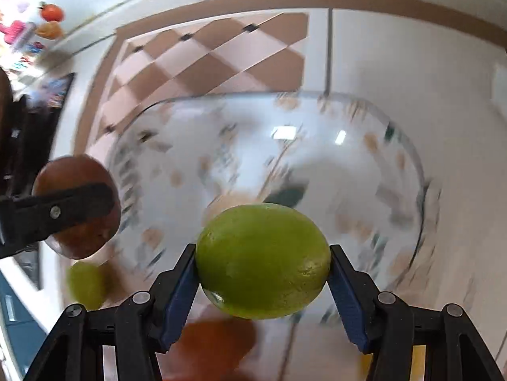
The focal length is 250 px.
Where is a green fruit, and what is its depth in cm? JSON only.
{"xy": [263, 259], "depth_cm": 9.4}
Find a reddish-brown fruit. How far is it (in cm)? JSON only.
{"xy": [81, 241], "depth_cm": 10.5}
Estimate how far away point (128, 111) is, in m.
0.26
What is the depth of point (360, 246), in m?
0.16
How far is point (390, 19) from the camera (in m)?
0.19
